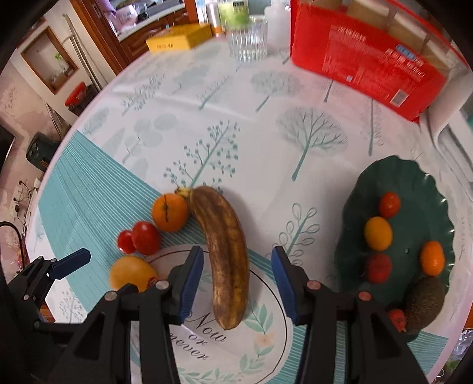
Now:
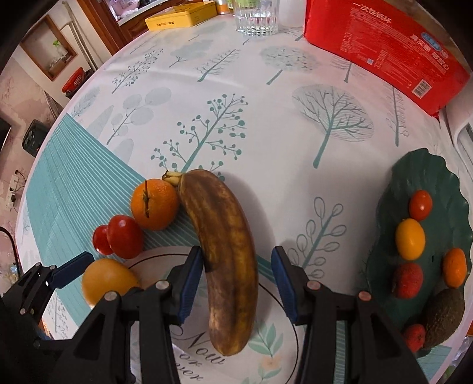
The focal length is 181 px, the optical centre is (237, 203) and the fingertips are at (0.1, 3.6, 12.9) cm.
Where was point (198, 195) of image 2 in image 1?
[204, 205]
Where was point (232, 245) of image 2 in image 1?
[228, 239]
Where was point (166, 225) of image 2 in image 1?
[179, 228]
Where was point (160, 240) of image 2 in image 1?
[174, 240]
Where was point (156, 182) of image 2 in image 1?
[172, 196]
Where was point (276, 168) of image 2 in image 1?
[263, 182]
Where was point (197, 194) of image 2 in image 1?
[203, 204]
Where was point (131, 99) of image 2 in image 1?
[141, 123]
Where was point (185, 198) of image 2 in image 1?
[194, 207]
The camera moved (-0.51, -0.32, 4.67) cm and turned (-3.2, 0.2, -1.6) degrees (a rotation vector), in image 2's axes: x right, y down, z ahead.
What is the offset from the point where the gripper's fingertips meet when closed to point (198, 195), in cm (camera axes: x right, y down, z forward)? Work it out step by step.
Same point in image 1: (204, 205)
Lens distortion: small
With the camera's turn undone = (204, 205) rotated by (3.2, -0.2, 1.6) degrees = (203, 194)
Shift in x = 203 − 198 = 5 px, too small to triangulate
Estimated depth ≈ 11.4 cm
Right of the camera = (x − centre x) × depth ÷ focal length = (198 − 237) × 11.4 ÷ 181 = -2.5 cm
Down from the camera = (y − centre y) × depth ÷ focal length = (195 − 203) × 11.4 ÷ 181 = -0.5 cm
Offset = (right, down, depth) − fingertips = (-2.5, -0.5, 11.4) − (0.1, 3.6, 12.9) = (-2.6, -4.1, -1.5) cm
Between the fingers? no
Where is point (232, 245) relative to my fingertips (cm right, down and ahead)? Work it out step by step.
Same point in image 1: (228, 239)
Lens distortion: small
With the camera's turn undone = (228, 239) rotated by (3.2, -0.2, 1.6) degrees = (227, 228)
Shift in y = 228 − 245 = -17 px
Pixels from centre = 228 − 203 = 25 px
Depth = (focal length × move down − pixels from centre × move ahead) ÷ shift = (181 × (-0.32) − 25 × 4.67) ÷ (-17) = (-57.92 − 116.75) ÷ (-17) = -174.67 ÷ (-17) = 10.3 cm
Right of the camera = (x − centre x) × depth ÷ focal length = (232 − 237) × 10.3 ÷ 181 = -0.3 cm
Down from the camera = (y − centre y) × depth ÷ focal length = (245 − 203) × 10.3 ÷ 181 = 2.4 cm
Offset = (right, down, depth) − fingertips = (-0.3, 2.4, 10.3) − (0.1, 3.6, 12.9) = (-0.4, -1.2, -2.6) cm
Between the fingers? no
